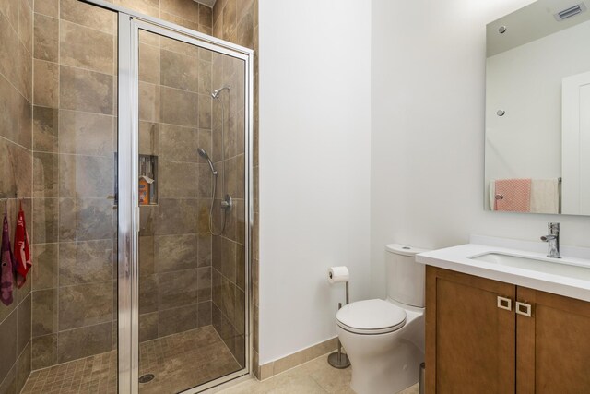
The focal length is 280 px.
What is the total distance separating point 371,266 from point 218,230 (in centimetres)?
124

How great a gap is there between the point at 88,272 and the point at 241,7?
198cm

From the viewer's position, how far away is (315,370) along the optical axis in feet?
5.93

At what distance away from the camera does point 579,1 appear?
1255mm

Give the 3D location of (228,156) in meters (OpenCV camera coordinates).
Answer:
(-0.41, -0.25, 1.74)

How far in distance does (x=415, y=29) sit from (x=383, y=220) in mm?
1352

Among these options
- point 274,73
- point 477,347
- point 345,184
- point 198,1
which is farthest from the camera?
point 198,1

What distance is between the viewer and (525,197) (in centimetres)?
141

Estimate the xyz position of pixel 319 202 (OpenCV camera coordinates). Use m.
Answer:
(0.17, 0.04, 1.98)

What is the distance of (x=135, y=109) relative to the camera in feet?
4.71

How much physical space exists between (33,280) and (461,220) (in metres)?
2.57

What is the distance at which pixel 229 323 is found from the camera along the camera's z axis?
5.86 feet

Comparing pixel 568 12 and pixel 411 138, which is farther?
pixel 411 138

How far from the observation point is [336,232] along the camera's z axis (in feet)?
6.79

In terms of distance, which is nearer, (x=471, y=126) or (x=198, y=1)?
(x=471, y=126)

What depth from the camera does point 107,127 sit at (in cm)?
153

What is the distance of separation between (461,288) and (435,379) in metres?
0.45

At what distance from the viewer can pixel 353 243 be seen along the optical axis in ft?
7.08

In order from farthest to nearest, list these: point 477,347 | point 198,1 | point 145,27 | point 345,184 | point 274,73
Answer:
point 198,1 → point 345,184 → point 274,73 → point 145,27 → point 477,347

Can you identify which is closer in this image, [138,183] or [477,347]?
[477,347]

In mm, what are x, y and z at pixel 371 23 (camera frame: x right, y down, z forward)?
(608, -1384, 2260)

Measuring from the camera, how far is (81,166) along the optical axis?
5.31ft

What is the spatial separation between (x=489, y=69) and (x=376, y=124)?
81 cm
